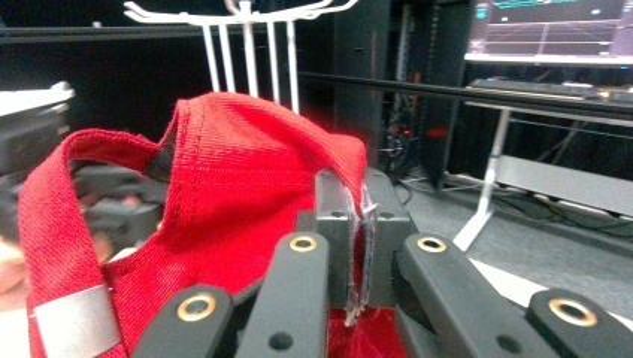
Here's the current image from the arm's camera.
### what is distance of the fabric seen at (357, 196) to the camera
Approx. 93mm.

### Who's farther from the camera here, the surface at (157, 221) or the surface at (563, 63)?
The surface at (563, 63).

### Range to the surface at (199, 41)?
Approx. 1294mm.

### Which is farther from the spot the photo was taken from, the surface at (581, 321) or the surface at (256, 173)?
The surface at (256, 173).

